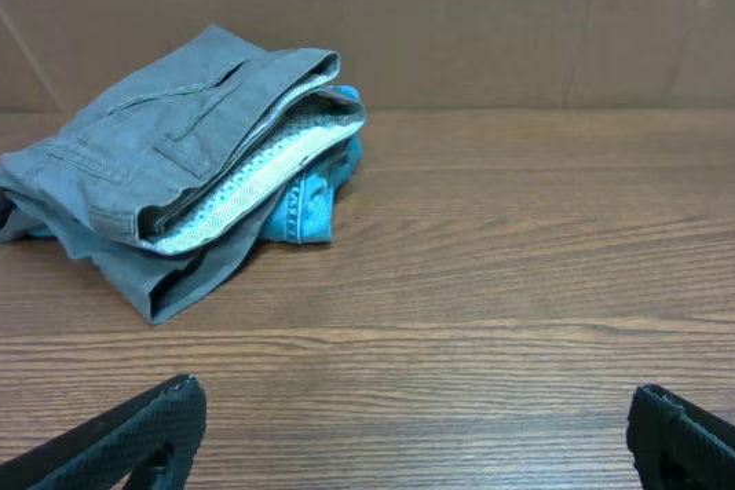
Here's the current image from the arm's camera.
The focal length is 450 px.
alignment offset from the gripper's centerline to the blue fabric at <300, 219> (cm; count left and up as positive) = [+10, -7]
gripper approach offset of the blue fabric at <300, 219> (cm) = 26
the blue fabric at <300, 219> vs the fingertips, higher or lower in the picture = higher
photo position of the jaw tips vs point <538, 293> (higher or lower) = lower
